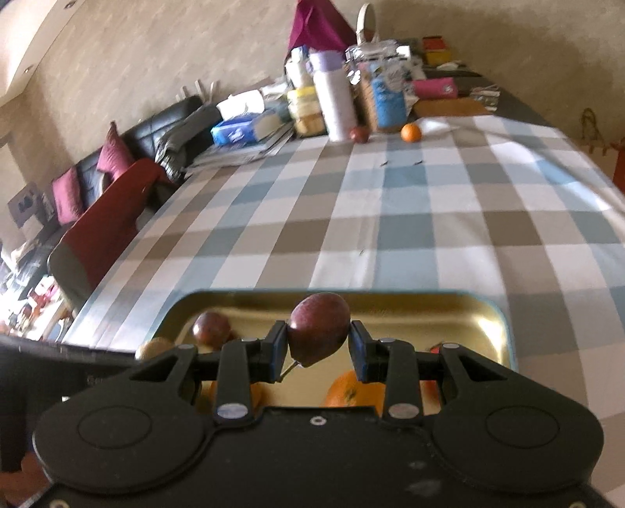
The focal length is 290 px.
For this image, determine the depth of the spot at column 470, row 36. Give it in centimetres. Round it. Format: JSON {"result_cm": 109}
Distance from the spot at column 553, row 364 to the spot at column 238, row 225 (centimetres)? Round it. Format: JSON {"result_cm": 43}
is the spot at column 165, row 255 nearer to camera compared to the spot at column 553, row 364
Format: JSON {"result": false}
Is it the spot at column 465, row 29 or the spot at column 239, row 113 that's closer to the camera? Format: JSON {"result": "spot at column 239, row 113"}
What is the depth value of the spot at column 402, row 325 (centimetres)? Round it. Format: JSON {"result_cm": 23}
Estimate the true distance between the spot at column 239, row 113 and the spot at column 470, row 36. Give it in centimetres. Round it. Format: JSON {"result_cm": 138}
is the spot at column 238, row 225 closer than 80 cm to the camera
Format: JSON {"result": true}
